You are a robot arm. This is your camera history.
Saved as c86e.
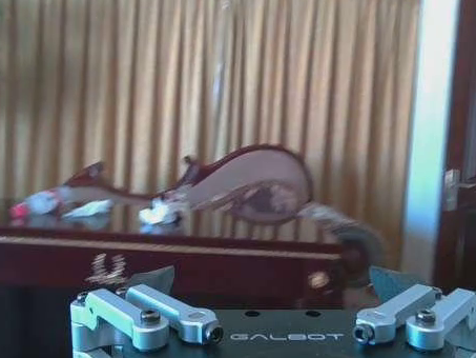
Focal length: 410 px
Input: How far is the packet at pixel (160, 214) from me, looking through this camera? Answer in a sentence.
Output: It's about 1.14 metres away.
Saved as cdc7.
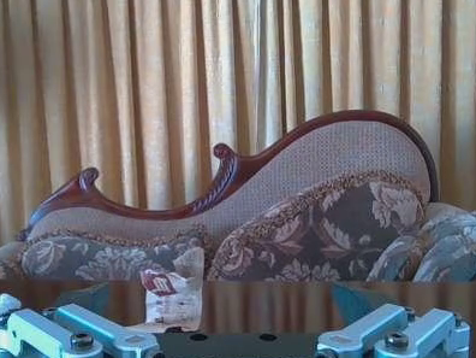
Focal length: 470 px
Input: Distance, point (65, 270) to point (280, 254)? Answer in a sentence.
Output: I'd say 0.76 metres.
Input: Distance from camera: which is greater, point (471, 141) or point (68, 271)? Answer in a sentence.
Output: Point (471, 141) lies farther out.
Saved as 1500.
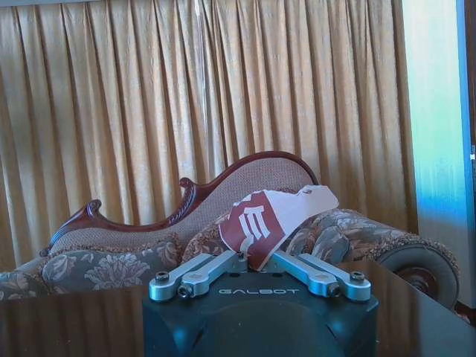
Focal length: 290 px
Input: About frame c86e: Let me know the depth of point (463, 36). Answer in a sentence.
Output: Its depth is about 2.30 metres.
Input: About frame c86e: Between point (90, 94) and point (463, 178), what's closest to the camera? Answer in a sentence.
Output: Point (463, 178) is in front.
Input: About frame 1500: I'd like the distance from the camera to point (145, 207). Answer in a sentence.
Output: The depth is 2.26 metres.
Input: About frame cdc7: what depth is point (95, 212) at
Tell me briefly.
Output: Depth: 1.90 metres.
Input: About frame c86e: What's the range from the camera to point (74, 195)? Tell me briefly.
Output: 2.50 metres.
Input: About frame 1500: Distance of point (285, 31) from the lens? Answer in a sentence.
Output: I'd estimate 2.30 metres.
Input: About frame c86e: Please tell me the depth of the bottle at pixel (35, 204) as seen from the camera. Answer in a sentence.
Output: It's 1.18 metres away.
